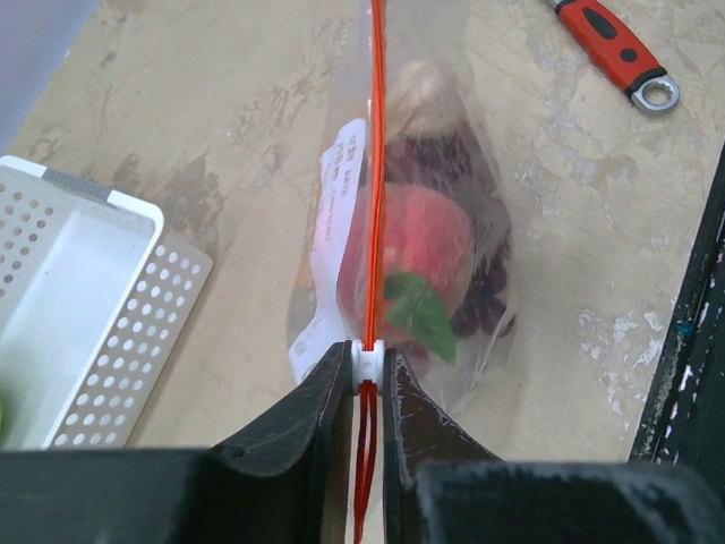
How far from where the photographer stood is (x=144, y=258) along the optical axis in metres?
0.37

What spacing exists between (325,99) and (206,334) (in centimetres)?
24.3

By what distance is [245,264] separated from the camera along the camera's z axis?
43.9cm

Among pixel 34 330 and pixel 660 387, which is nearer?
pixel 660 387

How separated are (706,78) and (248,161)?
0.40 m

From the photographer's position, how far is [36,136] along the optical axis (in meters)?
0.58

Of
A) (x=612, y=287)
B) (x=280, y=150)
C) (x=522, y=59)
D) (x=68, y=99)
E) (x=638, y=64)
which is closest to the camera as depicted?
(x=612, y=287)

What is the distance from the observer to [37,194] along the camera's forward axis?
48.3 centimetres

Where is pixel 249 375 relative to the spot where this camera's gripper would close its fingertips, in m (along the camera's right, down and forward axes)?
(-0.094, 0.059, 0.255)

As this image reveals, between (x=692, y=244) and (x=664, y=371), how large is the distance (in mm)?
94

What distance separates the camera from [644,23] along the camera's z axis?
1.289 ft

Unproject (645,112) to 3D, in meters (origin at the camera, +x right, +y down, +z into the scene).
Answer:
(0.222, -0.125, 0.368)

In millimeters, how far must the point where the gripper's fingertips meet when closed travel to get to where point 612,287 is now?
261

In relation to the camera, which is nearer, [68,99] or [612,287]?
[612,287]

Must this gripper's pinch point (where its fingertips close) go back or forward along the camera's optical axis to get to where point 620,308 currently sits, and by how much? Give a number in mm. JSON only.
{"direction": "forward", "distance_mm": 185}

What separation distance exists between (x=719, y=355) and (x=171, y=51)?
0.59 m

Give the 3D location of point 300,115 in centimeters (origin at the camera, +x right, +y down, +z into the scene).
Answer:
(-5.8, -15.0, 47.2)

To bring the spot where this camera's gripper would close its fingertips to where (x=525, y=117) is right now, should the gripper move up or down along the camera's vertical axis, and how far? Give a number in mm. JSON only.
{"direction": "up", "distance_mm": 154}

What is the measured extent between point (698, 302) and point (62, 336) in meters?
0.53

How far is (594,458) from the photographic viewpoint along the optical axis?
311mm

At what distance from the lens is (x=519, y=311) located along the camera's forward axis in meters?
0.35

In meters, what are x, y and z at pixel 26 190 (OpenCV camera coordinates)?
(-0.313, -0.076, 0.474)

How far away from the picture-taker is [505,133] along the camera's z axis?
0.40 m

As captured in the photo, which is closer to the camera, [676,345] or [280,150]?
[676,345]

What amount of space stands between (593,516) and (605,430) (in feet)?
1.09

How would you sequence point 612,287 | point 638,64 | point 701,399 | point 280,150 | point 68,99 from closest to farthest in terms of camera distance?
point 701,399, point 612,287, point 638,64, point 280,150, point 68,99

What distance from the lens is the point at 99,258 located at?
48.8cm
